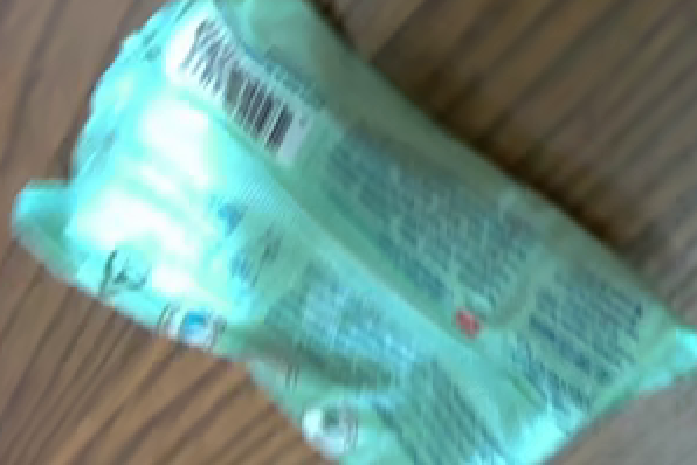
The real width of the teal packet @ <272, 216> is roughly 0.063 m.
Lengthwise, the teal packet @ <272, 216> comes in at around 0.113 m.
